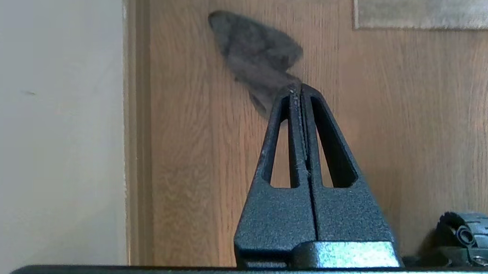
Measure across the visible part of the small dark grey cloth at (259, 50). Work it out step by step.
Actual size ≈ 12.9 cm
Opposite edges: (230, 70), (285, 33)
Apparent size = sqrt((285 - 230)^2 + (70 - 33)^2) = 66 px
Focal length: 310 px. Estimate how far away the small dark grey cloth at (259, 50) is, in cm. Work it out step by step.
Depth = focal length * actual size / apparent size = 310 * 12.9 / 66 = 60.6 cm
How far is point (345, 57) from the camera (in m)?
0.589
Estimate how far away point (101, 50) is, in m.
0.455
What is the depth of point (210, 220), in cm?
60.5
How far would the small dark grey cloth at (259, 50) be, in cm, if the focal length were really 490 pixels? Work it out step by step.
Depth = focal length * actual size / apparent size = 490 * 12.9 / 66 = 95.8 cm
